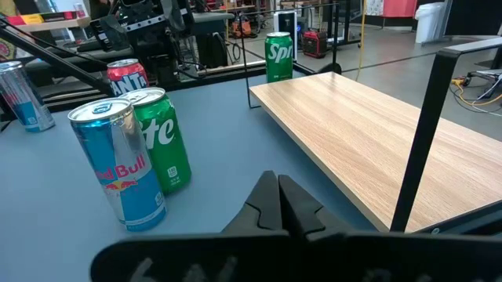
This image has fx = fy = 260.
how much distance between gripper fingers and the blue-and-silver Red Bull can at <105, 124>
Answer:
About 18cm.
